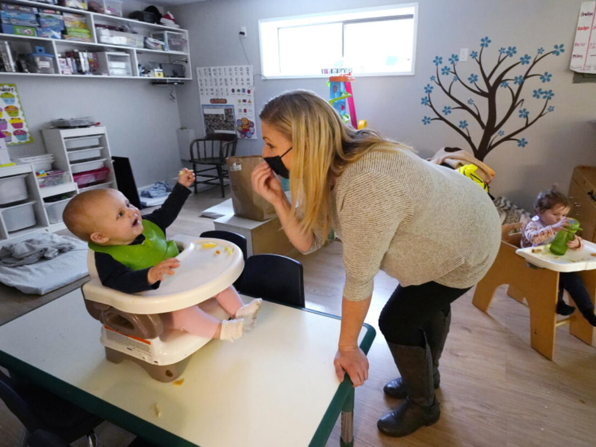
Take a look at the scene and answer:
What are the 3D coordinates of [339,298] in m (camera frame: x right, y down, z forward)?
(0.26, 0.47, 2.32)

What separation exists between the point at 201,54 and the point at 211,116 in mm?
749

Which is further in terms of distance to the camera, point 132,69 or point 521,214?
point 132,69

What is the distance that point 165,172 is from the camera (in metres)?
5.04

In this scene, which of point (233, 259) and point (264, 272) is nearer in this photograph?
point (233, 259)

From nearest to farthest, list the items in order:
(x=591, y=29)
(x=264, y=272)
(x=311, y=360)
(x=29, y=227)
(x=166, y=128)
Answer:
(x=311, y=360)
(x=264, y=272)
(x=591, y=29)
(x=29, y=227)
(x=166, y=128)

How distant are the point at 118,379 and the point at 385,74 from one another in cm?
350

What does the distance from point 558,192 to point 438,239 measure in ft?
4.96

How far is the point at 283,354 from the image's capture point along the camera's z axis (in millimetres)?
976

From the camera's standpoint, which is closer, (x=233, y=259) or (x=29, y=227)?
(x=233, y=259)

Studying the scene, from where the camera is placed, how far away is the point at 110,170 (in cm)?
397

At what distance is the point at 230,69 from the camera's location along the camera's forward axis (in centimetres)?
449

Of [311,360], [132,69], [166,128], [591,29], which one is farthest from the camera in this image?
[166,128]

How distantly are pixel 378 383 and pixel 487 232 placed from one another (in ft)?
3.03

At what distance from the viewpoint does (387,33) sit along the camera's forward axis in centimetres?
368

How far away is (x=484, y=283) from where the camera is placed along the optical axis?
2126 millimetres

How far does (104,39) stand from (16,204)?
182cm

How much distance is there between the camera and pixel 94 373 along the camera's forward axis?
3.11 feet

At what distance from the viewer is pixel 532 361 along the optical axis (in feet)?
5.77

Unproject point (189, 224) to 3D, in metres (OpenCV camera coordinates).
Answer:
(-1.08, 0.01, 3.65)

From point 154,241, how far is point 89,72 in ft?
11.3

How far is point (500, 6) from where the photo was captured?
10.0 feet

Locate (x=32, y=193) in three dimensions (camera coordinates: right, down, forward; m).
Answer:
(-2.41, -0.27, 3.35)
